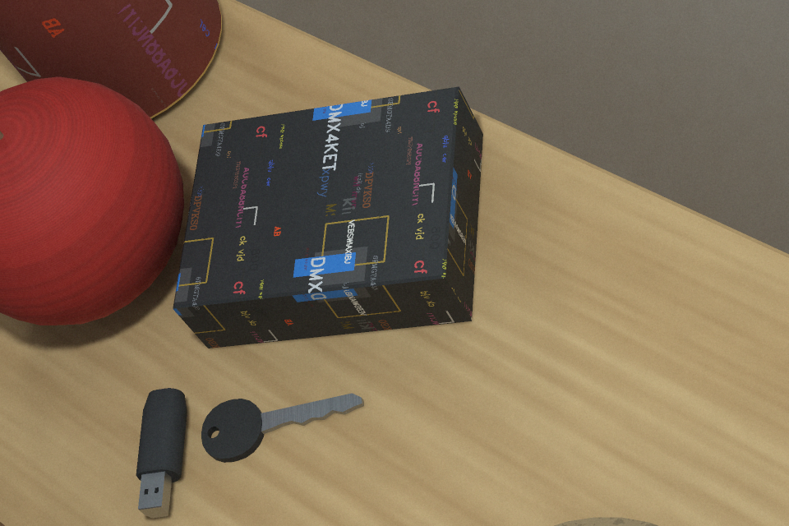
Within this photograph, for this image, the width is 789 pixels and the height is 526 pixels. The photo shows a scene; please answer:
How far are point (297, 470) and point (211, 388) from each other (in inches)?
1.80

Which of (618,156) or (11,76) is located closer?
(11,76)

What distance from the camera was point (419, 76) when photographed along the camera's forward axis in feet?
3.373

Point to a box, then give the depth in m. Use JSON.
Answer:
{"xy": [333, 221], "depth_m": 0.533}

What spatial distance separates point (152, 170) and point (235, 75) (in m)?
0.088

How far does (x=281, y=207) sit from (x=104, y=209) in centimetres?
5.5

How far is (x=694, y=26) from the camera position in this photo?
759mm

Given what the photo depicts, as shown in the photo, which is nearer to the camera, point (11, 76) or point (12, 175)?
point (12, 175)

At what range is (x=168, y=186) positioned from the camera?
0.549m

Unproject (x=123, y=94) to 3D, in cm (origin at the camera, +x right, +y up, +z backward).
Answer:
(-9.5, 5.9, -60.3)

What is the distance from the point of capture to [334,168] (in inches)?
21.41

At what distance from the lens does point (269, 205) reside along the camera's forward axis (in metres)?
0.545

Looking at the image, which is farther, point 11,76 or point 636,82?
point 636,82

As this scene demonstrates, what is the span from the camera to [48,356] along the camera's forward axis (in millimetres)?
581

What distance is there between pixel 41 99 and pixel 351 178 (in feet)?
0.330

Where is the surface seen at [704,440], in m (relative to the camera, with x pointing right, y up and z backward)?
(0.087, -0.050, -0.484)

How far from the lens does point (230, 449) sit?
1.747 ft

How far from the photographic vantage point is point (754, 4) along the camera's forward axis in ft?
2.332
